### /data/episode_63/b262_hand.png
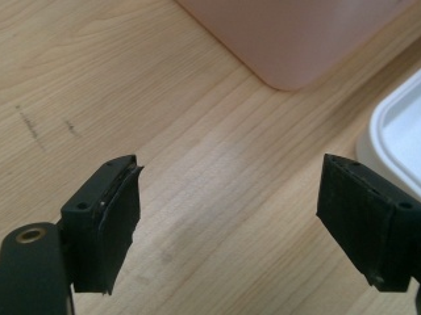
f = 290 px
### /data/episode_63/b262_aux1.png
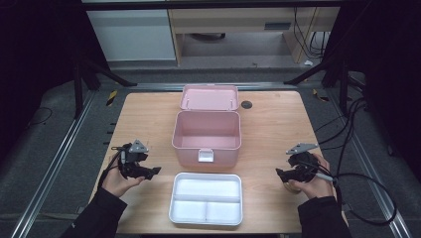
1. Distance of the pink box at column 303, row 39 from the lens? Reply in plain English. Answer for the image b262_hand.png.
The pink box at column 303, row 39 has a depth from the camera of 14.9 cm.
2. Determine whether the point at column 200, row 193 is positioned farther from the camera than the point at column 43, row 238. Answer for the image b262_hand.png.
yes
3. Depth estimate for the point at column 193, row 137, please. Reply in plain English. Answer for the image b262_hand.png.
The point at column 193, row 137 sits 17.7 cm from the camera.
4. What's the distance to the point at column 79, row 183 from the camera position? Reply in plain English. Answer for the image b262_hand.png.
The distance between the camera and the point at column 79, row 183 comes out to 16.7 cm.
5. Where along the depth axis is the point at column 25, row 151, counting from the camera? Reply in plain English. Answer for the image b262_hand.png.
The point at column 25, row 151 appears at a camera distance of 17.4 cm.
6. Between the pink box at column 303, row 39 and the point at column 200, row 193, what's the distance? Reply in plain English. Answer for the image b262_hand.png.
The actual distance between the pink box at column 303, row 39 and the point at column 200, row 193 is close to 9.9 cm.
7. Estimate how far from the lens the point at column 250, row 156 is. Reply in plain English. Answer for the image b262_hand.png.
The distance between the camera and the point at column 250, row 156 comes out to 17.3 cm.
